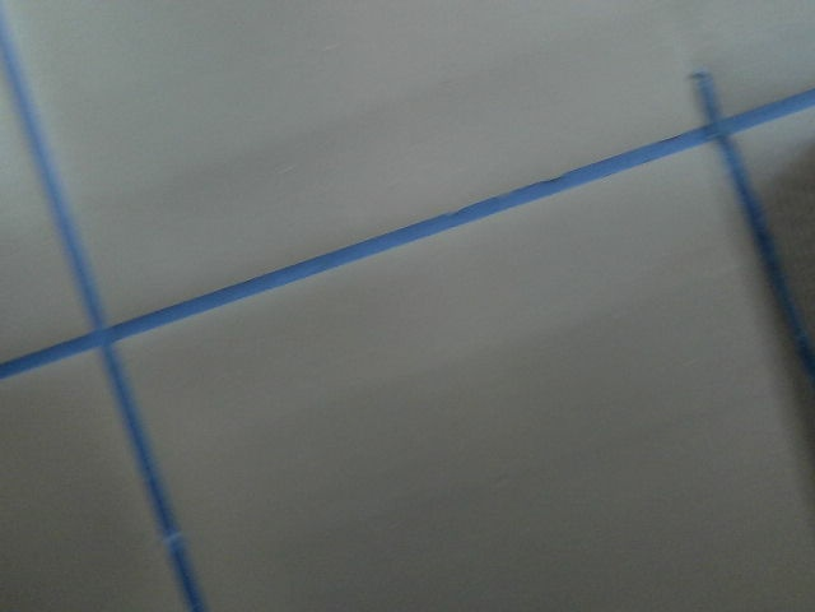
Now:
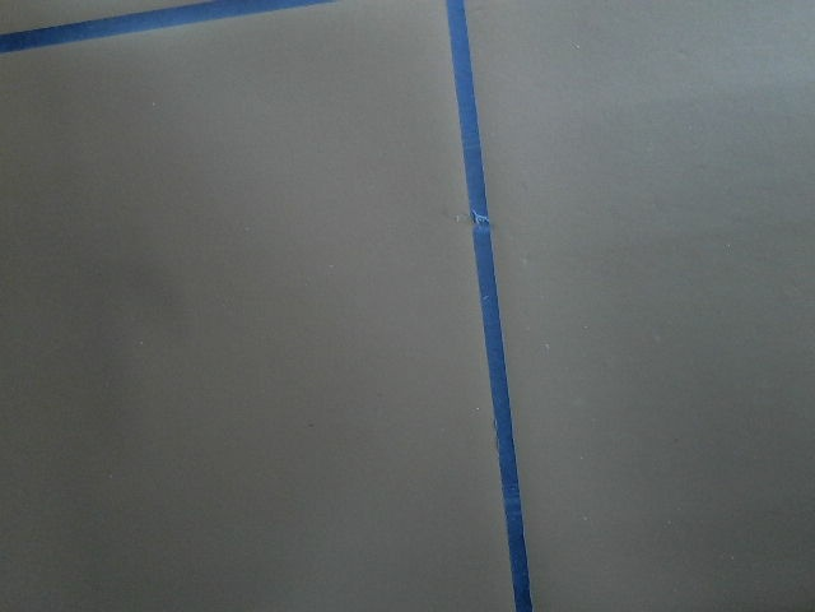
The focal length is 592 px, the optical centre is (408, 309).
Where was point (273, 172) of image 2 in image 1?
out of view
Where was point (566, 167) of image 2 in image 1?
[230, 482]
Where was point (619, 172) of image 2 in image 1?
[278, 478]
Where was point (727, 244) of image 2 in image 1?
[389, 525]
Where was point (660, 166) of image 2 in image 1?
[313, 466]
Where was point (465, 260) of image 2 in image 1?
[159, 581]
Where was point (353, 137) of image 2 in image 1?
[43, 487]
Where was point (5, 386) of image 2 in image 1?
out of view
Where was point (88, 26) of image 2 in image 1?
out of view
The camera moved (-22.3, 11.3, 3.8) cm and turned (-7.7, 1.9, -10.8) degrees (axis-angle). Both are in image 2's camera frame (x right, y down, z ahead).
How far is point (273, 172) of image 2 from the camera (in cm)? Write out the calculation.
In image 1: out of view, so can't triangulate
Depth by eye ≈ 33.6 cm
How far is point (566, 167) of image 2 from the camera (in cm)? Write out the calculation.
In image 1: (230, 482)
Lens distortion: small
With the camera's turn undone = (230, 482) rotated by (7.7, -1.9, 10.8) degrees = (192, 363)
Parallax in x = 192 - 566 = -374 px
Pixels from centre = 192 - 408 = -216 px
Depth = (focal length * move right - pixels from centre * move ahead) / parallax = (592 * (-22.3) - (-216) * 3.8) / (-374) = (-13201.6 - (-820.8)) / (-374) = -12380.8 / (-374) = 33.1 cm
